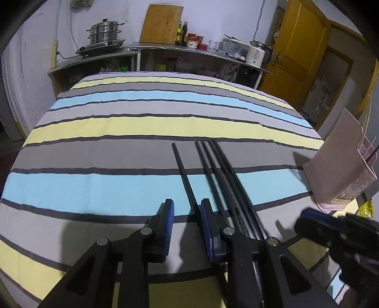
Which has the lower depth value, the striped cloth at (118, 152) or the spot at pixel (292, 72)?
the striped cloth at (118, 152)
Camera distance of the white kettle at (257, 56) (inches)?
32.5 inches
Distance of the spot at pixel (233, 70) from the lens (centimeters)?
118.5 centimeters
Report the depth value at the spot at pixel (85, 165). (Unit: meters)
0.135 meters
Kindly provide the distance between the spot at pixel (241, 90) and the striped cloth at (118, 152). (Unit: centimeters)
39.2 centimeters
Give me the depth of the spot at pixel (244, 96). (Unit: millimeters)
347 millimeters
